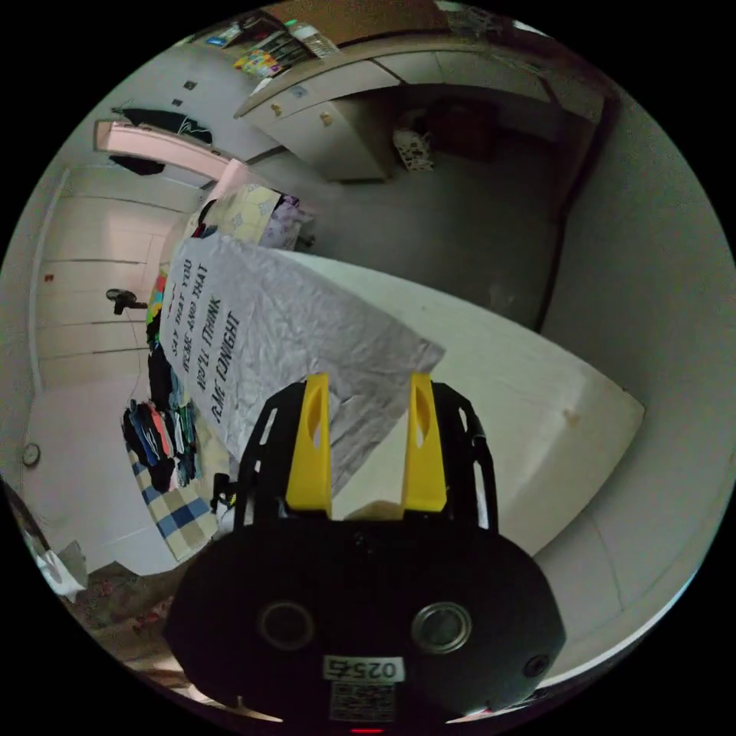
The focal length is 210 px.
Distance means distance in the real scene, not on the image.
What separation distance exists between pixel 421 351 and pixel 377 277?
0.275 ft

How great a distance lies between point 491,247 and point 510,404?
2.896 ft

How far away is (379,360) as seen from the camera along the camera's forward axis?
205 millimetres

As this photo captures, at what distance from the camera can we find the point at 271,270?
0.852ft

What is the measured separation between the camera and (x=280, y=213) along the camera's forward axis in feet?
2.49

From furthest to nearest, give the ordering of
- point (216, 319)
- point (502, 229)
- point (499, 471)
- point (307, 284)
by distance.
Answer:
point (502, 229), point (216, 319), point (307, 284), point (499, 471)

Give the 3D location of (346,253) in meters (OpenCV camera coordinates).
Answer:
(-0.117, -0.639, 1.003)

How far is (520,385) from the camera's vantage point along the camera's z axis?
0.497 feet

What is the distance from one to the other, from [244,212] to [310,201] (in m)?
0.59

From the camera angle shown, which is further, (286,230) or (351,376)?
(286,230)

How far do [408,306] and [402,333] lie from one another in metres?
0.03

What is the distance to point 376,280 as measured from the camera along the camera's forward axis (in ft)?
0.65

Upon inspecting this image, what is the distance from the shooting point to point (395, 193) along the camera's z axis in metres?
0.84

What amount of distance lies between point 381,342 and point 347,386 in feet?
0.20

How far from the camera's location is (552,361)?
0.14m

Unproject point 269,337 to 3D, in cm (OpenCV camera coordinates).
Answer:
(-14.0, -5.4, 28.0)

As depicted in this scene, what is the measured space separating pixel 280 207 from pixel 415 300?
39.15 inches

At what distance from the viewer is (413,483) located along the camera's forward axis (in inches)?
2.49

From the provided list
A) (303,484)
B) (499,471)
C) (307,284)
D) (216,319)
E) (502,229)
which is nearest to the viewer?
(303,484)

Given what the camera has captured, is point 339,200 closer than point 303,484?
No

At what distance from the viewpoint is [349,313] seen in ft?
0.70

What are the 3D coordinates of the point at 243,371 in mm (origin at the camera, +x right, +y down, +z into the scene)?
(-210, -8, 322)

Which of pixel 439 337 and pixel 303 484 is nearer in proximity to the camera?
pixel 303 484
